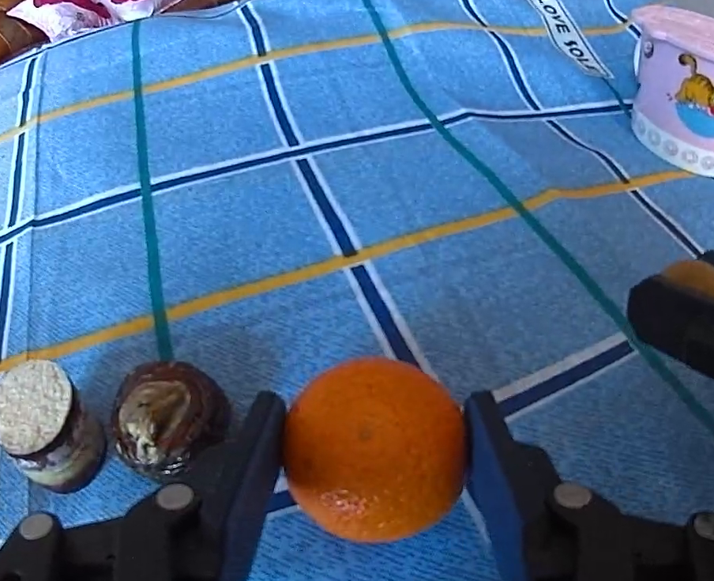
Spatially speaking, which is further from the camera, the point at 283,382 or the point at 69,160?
the point at 69,160

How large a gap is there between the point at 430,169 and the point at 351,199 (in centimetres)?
4.5

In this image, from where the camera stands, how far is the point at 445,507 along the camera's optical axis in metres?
0.10

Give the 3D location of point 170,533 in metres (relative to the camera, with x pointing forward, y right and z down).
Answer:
(0.069, -0.031, 0.040)

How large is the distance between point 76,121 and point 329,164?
0.15m

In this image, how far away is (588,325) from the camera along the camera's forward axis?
6.29 inches

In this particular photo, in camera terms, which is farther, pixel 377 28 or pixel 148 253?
pixel 377 28

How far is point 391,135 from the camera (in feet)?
0.80

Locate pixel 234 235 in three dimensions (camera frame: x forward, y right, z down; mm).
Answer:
(199, -52, -23)

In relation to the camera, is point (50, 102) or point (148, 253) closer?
point (148, 253)

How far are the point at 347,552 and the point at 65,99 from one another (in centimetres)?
28.3

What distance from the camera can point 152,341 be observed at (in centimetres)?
16.5

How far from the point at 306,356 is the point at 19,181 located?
0.643 ft

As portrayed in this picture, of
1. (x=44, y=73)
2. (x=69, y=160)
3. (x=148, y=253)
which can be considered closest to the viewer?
(x=148, y=253)

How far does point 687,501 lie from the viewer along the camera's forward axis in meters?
0.11

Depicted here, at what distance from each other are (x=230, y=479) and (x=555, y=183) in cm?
19.8

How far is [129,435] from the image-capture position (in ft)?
0.39

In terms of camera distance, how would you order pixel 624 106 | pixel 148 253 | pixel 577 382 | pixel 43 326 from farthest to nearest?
pixel 624 106, pixel 148 253, pixel 43 326, pixel 577 382

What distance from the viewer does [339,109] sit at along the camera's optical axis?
25.5cm

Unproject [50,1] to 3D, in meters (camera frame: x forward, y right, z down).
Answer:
(1.534, -1.373, -1.266)

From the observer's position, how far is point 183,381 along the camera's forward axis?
13.1 centimetres

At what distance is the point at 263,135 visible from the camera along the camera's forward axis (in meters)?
0.24

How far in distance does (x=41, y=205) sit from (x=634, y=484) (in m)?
0.28
